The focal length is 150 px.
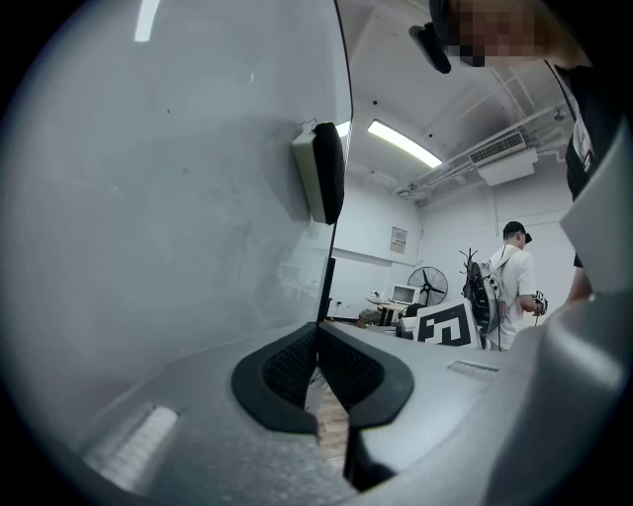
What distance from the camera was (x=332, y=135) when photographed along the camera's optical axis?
115 millimetres

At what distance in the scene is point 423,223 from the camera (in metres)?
3.414

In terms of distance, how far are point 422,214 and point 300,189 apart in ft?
14.746

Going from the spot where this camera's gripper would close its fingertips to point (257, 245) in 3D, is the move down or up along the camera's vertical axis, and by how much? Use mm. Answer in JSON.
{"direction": "up", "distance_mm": 58}

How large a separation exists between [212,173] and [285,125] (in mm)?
85

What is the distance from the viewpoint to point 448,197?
2782 millimetres

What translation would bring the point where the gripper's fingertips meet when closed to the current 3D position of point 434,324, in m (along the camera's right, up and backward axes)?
(0.117, -0.025, -0.015)

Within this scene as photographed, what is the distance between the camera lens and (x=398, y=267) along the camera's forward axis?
3350 mm

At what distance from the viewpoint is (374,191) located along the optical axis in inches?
125.52

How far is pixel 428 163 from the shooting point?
1777mm

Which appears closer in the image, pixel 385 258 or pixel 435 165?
pixel 435 165

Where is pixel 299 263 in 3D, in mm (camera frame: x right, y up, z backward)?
(-22, -15, -191)

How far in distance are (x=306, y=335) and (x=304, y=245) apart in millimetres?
129

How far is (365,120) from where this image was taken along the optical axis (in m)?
1.780

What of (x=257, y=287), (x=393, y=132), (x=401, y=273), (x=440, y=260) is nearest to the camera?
(x=257, y=287)

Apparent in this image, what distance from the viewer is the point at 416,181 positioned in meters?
2.651

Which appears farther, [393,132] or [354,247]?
[354,247]

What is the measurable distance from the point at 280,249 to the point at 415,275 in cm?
346.5

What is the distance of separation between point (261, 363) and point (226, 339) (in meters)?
0.041

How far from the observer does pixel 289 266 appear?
6.36 inches

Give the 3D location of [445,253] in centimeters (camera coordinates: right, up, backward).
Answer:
(287.7, -4.4, -272.7)

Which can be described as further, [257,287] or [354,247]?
[354,247]

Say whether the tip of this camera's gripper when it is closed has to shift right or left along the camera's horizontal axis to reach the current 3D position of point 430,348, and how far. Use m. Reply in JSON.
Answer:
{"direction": "right", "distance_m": 0.047}

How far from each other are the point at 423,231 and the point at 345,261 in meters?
2.317

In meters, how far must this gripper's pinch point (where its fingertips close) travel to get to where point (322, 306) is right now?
0.313

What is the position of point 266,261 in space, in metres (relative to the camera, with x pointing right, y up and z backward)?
(-0.040, -0.008, -0.115)

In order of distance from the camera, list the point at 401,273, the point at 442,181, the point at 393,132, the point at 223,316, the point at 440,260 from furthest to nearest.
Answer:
the point at 401,273 → the point at 440,260 → the point at 442,181 → the point at 393,132 → the point at 223,316
